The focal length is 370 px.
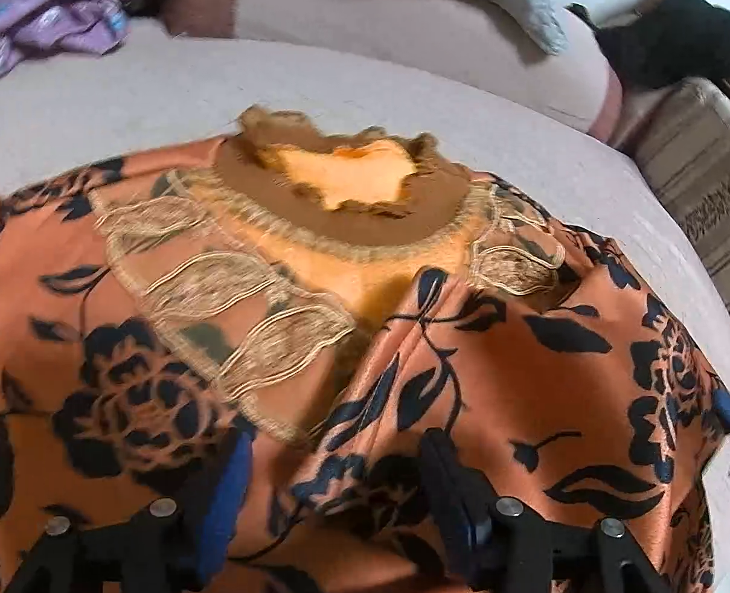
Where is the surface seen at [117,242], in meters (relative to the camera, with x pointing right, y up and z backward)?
(-0.111, 0.028, -0.140)

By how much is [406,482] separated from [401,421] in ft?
0.08

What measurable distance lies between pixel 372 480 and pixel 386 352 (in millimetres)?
48

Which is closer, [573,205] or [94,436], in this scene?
[94,436]

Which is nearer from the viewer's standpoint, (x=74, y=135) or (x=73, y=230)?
(x=73, y=230)

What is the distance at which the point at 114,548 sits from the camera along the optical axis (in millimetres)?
52

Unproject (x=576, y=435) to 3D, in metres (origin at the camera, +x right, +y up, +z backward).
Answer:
(0.087, -0.053, -0.125)

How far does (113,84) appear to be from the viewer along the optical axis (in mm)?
222

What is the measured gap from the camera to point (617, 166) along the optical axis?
0.52 meters

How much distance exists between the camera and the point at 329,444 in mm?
118

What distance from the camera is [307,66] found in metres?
0.32

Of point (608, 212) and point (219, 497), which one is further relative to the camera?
point (608, 212)

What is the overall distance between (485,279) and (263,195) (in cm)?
12.6

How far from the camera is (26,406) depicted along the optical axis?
90mm

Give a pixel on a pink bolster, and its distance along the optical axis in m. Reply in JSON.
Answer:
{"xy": [394, 40], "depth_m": 0.410}

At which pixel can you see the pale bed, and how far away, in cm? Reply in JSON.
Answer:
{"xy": [152, 106], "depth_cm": 21.3}

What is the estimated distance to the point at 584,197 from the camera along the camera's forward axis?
350mm

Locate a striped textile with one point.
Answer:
[726, 197]

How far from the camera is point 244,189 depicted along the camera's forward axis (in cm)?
17.5

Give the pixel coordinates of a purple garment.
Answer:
(26, 28)

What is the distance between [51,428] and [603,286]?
264mm
